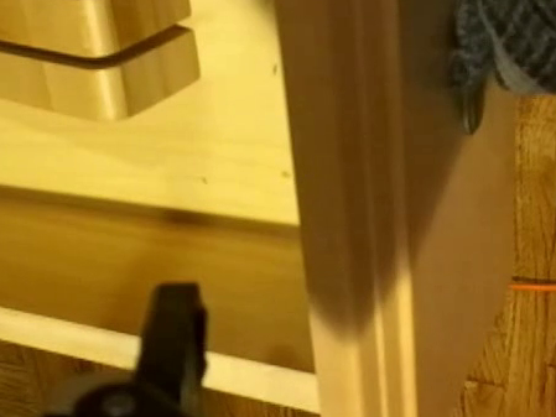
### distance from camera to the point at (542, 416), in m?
1.293 m

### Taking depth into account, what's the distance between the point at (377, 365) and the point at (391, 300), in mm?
17 mm

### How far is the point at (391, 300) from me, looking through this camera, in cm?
21.4 cm

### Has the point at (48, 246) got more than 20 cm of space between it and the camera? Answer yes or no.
Yes

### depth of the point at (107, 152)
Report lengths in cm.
36.0 cm

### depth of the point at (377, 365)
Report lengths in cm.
21.8 cm

